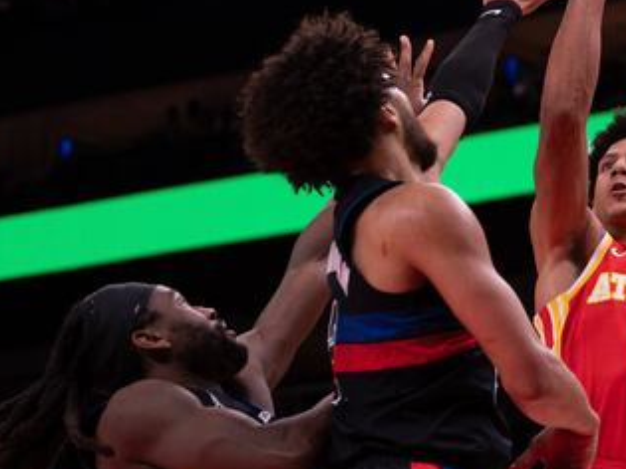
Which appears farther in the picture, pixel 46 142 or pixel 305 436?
pixel 46 142

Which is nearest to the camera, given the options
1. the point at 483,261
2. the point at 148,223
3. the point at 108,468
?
the point at 483,261

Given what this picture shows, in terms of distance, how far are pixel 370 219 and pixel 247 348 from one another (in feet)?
3.29

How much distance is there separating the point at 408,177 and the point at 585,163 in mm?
1020

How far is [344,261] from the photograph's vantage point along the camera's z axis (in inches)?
146

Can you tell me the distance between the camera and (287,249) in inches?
631

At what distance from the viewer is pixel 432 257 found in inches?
137

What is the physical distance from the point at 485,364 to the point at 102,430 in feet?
3.05

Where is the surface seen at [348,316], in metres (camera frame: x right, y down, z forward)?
(0.07, 0.15, 3.68)

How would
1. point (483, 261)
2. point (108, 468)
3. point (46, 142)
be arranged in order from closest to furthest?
point (483, 261), point (108, 468), point (46, 142)

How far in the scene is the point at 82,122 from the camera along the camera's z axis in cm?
2342

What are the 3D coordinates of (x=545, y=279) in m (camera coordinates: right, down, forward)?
(0.56, 0.11, 4.87)

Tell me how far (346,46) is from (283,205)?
11.6m

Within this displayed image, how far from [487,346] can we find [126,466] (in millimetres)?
1080

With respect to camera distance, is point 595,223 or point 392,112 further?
point 595,223

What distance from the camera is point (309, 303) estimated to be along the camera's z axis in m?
4.84

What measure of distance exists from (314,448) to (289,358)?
961mm

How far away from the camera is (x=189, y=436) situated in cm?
404

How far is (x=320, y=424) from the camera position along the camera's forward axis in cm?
385

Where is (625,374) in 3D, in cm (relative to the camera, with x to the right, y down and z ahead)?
(73, 33, 470)

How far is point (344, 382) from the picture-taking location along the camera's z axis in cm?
370

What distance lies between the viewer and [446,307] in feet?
11.8
